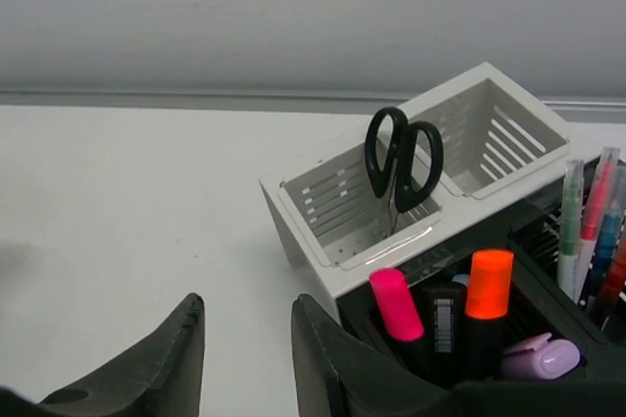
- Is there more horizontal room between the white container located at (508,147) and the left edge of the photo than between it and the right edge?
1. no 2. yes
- 2
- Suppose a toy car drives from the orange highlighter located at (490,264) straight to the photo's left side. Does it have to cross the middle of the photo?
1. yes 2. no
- 1
